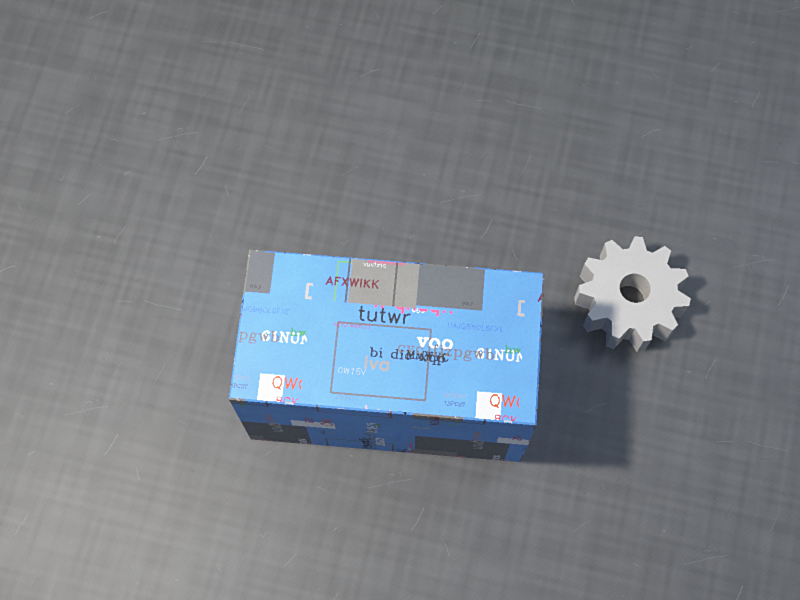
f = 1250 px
measured depth of the gear at (639, 276)	61 cm
spatial distance the surface at (77, 373) to the gear at (639, 276)	28 cm
depth at the surface at (422, 253)	63 cm
distance the box at (388, 355) to the surface at (296, 295)	5 cm
the box at (388, 355) observed depth	53 cm
est. distance the surface at (749, 514) to the surface at (491, 352)	16 cm
estimated 3D distance, the surface at (612, 346) to the surface at (422, 253)	10 cm
